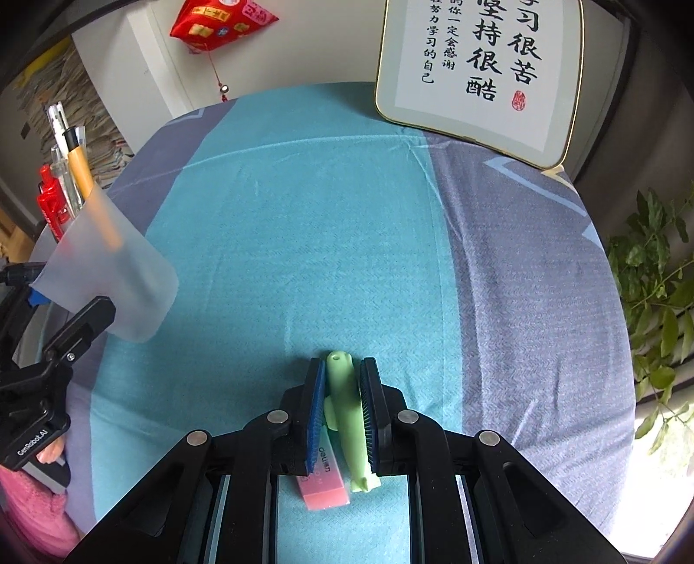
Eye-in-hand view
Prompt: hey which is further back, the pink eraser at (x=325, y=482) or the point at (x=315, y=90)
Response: The point at (x=315, y=90).

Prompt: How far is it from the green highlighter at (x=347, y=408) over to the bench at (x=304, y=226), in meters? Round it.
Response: 0.12 meters.

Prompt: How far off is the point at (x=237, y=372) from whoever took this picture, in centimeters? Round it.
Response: 13 centimeters.

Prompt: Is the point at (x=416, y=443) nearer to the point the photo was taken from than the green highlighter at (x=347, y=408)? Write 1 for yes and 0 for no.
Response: 1

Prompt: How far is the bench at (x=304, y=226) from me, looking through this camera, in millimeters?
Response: 170 millimeters.

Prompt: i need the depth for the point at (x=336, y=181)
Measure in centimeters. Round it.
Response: 19 centimeters.

